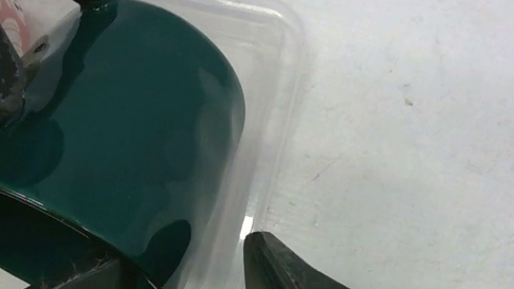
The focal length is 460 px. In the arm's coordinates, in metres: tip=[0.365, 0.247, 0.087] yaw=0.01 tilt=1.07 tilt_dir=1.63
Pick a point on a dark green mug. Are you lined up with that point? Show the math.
Dark green mug: at (97, 172)
Where the gripper would land if lowered straight down: (189, 240)
Offset right in the picture: about -0.019 m
Offset up in the picture: about 0.015 m
Picture right, in the arm's axes = (cos(yaw), sin(yaw)) = (cos(0.01), sin(0.01)) = (1.000, 0.010)
Picture up, in the arm's axes = (-sin(yaw), cos(yaw)) = (-0.010, 1.000)
Move = offset right * picture right + offset up * picture up = -0.019 * (1.000, 0.010) + 0.015 * (-0.010, 1.000) = (-0.019, 0.015) m
New position = tip + move = (0.365, 0.247) + (-0.019, 0.015) = (0.346, 0.262) m
Distance to move = sqrt((-0.019)^2 + 0.015^2) = 0.024 m
Lined up (within 0.02 m)? 0.024 >= 0.02, so no
